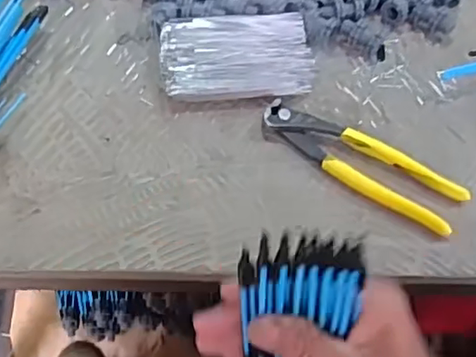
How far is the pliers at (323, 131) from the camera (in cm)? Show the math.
Opposite edges: (272, 102), (463, 202)
Actual span parallel to the image plane ~ 17.2 cm
Span in pixels = sqrt((463 - 272)**2 + (202 - 102)**2) = 216 px
Focal length ~ 550 px
Distance = focal length * actual span / span in pixels = 550 * 17.2 / 216 = 43.8 cm
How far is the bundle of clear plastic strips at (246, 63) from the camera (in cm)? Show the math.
Opposite edges: (159, 63), (312, 53)
Actual span parallel to the image plane ~ 13.3 cm
Span in pixels = sqrt((312 - 159)**2 + (63 - 53)**2) = 153 px
Distance = focal length * actual span / span in pixels = 550 * 13.3 / 153 = 47.8 cm
